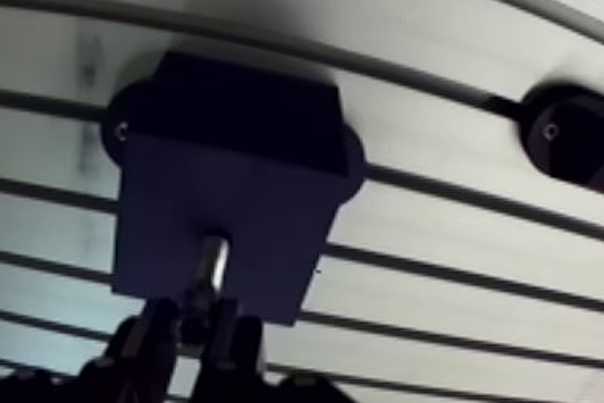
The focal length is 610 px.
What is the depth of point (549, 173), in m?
0.26
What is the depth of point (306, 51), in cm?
24.4
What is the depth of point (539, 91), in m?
0.25
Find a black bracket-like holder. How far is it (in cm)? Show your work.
Position in the image: (233, 146)
Edges: (120, 167), (336, 210)
Size in the image = √((336 - 120)² + (210 - 167)²) = 220 px
Actual size ≈ 7.4 cm
Distance = focal length × actual size / size in the image = 610 × 7.4 / 220 = 20.5 cm
